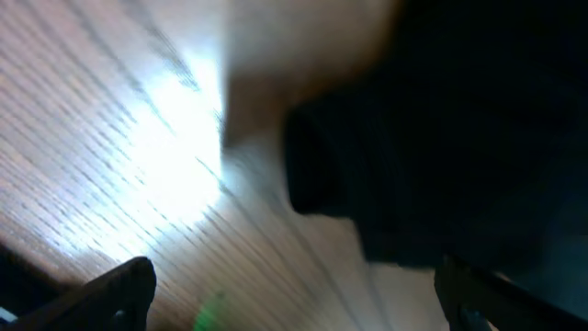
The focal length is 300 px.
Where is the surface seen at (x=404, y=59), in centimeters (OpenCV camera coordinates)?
(4.0, -3.9, 10.9)

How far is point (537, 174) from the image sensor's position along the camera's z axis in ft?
0.43

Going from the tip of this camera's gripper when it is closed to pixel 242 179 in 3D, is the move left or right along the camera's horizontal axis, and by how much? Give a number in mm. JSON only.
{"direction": "left", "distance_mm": 23}

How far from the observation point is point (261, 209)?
13.8cm

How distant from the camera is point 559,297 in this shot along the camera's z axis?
164 millimetres

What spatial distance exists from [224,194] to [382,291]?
0.331ft

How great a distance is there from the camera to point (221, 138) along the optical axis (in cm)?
12.3

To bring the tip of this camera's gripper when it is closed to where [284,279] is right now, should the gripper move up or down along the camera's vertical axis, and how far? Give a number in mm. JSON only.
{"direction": "down", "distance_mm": 26}

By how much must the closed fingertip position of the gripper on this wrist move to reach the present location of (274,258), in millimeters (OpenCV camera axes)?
(-10, 13, 56)

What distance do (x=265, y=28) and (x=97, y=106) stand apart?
7.3 centimetres

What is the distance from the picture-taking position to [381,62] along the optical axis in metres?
0.11

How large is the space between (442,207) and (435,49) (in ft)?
0.23

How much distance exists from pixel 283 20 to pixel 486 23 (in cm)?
7.1

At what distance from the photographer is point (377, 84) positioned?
0.372 feet

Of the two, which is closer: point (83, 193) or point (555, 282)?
point (83, 193)

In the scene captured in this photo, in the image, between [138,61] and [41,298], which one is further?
[41,298]

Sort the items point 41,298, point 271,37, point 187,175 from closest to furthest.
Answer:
point 271,37, point 187,175, point 41,298

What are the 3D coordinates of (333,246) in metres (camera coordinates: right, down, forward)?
(0.019, 0.040, 0.148)

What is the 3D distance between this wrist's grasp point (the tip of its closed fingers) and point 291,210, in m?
0.04

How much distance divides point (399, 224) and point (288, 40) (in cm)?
9.6

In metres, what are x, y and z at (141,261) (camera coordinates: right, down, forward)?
(-0.046, 0.029, 0.088)

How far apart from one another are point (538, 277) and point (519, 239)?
0.103ft

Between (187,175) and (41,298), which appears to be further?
(41,298)

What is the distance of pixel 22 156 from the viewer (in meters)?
0.13

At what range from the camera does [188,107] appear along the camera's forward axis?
11.7 cm

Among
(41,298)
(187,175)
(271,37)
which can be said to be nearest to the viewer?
(271,37)

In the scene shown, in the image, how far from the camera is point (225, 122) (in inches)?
4.72
